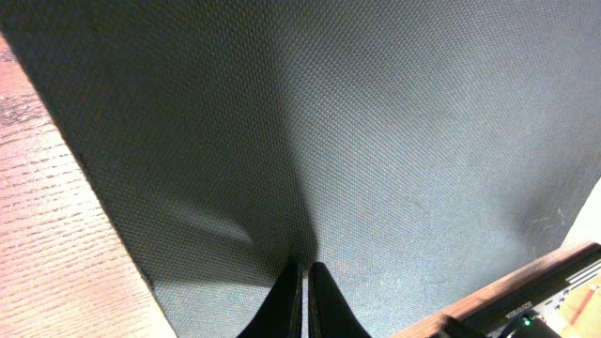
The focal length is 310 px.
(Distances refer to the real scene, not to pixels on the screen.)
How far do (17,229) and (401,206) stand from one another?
0.536 feet

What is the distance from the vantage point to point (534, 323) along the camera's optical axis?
400 millimetres

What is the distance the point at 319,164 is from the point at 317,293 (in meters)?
0.031

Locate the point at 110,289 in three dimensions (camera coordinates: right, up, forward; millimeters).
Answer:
(-107, -67, 168)

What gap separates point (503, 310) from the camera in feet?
1.334

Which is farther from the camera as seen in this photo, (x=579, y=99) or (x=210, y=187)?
(x=579, y=99)

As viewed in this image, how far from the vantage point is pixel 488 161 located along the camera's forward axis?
113 millimetres

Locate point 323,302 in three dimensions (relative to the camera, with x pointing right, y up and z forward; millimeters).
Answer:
(5, -29, 67)

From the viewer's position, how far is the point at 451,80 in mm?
86

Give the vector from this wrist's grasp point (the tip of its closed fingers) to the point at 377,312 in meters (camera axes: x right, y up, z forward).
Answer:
(0.032, -0.026, 0.031)

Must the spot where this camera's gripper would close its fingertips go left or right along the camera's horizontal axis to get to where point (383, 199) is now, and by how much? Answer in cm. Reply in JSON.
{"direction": "right", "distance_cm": 2.6}

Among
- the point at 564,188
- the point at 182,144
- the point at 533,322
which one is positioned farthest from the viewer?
the point at 533,322

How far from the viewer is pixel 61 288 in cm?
15.6

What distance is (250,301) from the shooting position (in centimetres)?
9.2

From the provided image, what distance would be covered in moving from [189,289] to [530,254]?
0.590 ft

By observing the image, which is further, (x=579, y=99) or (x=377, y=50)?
(x=579, y=99)

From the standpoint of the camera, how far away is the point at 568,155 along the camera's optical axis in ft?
0.442

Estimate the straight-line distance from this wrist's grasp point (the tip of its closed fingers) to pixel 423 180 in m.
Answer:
0.051

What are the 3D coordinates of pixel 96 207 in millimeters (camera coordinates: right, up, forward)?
(-98, -18, 143)

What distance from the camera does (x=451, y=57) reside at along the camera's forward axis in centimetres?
8.2

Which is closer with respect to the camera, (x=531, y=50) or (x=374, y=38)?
(x=374, y=38)

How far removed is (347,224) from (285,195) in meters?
0.026

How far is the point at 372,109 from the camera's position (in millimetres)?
79

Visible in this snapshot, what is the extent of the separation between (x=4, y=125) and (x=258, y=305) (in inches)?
4.62

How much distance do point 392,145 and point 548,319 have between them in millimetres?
511

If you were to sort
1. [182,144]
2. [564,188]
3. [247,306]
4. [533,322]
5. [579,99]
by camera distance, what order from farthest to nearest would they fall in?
1. [533,322]
2. [564,188]
3. [579,99]
4. [247,306]
5. [182,144]

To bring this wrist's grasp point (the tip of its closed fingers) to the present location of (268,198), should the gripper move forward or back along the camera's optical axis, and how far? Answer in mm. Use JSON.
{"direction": "back", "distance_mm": 18}
